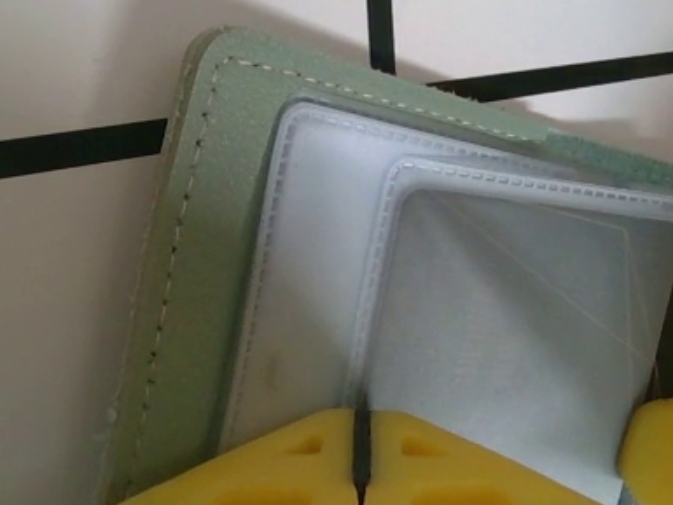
From this vantage point, how far off is the surface at (450, 243) (millimetres)? Spell it out.
ninety-eight millimetres
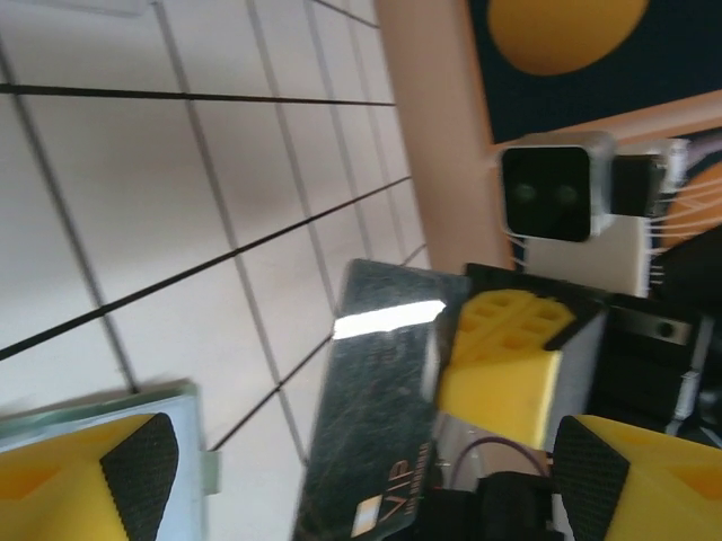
From this vantage point, how far off is the surface at (105, 356) (millimetres)? Spell it out.
two hundred five millimetres
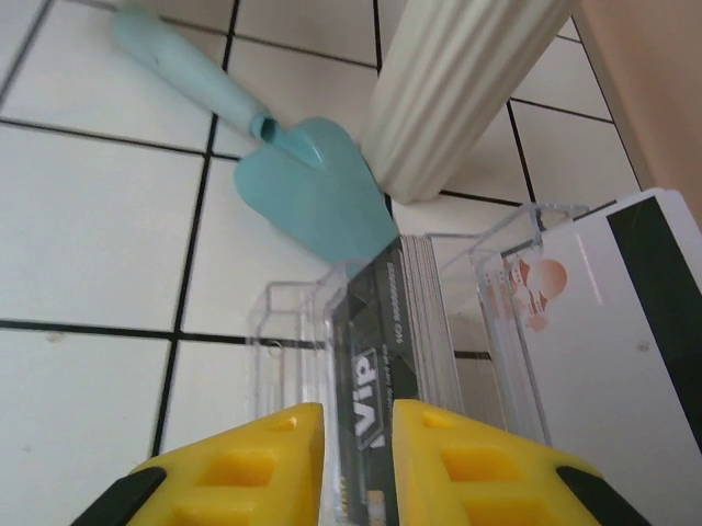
From this vantage point, how far off is the surface at (414, 107) (millimetres)? Spell it out.
one hundred ninety-three millimetres
